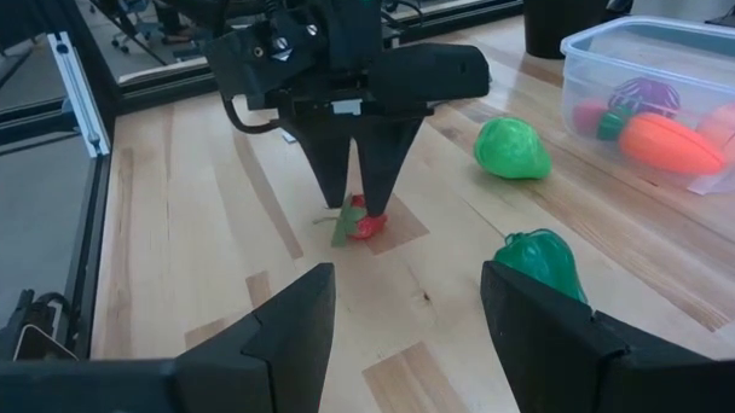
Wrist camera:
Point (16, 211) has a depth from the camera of 14.5 in.
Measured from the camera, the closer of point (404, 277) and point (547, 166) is point (404, 277).
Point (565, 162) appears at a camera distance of 13.6 in.
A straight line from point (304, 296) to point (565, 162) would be 12.9 in long.
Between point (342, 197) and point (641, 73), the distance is 9.4 in.
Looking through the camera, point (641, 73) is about 11.1 in away.
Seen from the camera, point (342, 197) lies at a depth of 11.8 in.
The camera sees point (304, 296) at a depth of 3.3 in.
